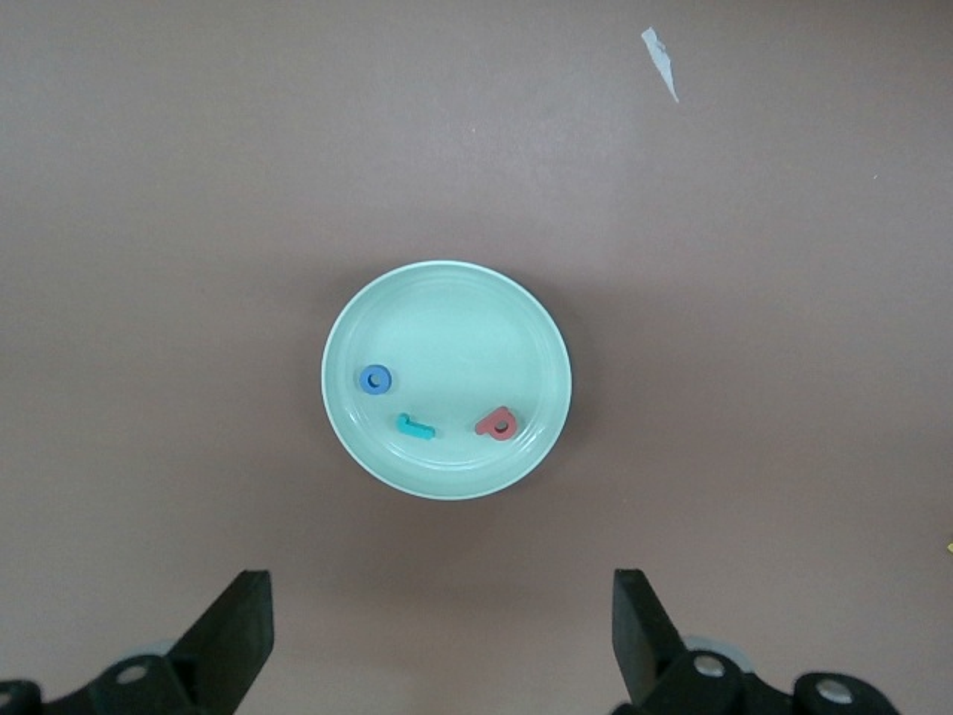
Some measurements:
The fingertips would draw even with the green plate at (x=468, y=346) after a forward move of 31.0 centimetres.
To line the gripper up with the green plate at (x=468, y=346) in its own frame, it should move 0.1 centimetres to the left and 5.0 centimetres up.
